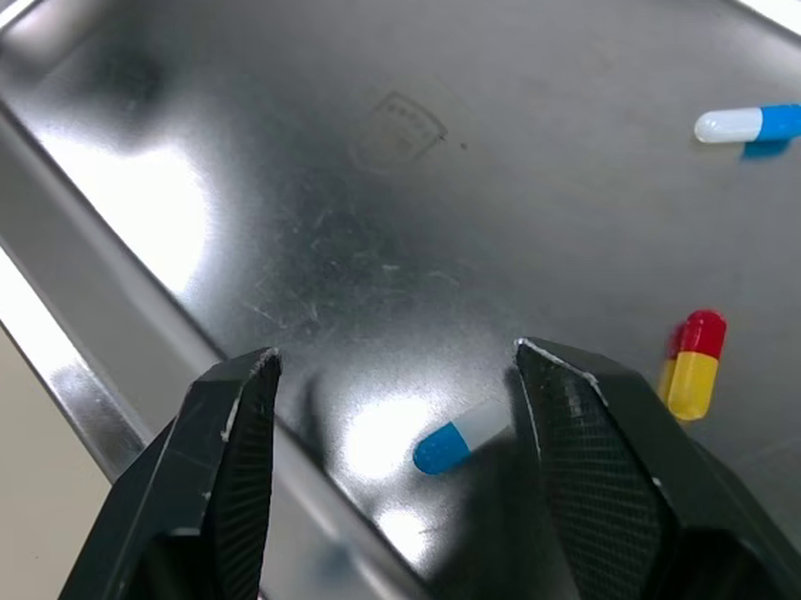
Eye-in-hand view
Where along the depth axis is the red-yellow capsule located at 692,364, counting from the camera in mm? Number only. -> 107
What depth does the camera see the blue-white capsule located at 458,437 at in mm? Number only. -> 114
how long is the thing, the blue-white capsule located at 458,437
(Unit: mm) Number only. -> 22
